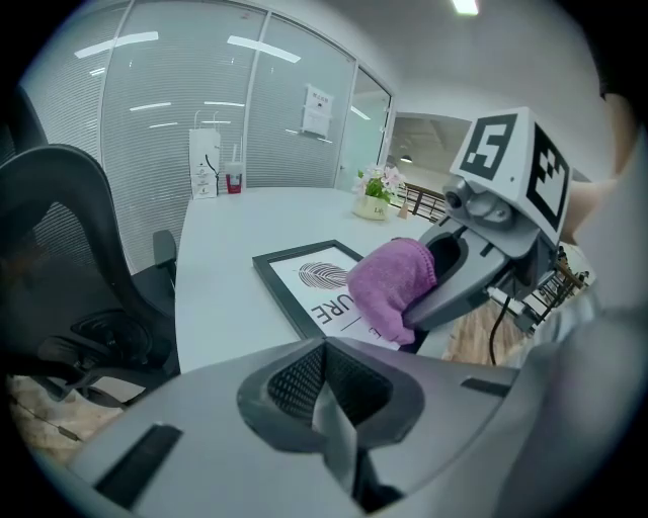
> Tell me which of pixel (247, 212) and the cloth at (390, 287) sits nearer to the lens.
cloth at (390, 287)
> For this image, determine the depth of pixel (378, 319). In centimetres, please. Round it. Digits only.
11
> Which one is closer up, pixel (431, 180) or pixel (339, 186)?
pixel (339, 186)
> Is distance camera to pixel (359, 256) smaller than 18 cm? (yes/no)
no
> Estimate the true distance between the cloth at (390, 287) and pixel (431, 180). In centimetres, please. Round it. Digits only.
465
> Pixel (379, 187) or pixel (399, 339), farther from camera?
pixel (379, 187)
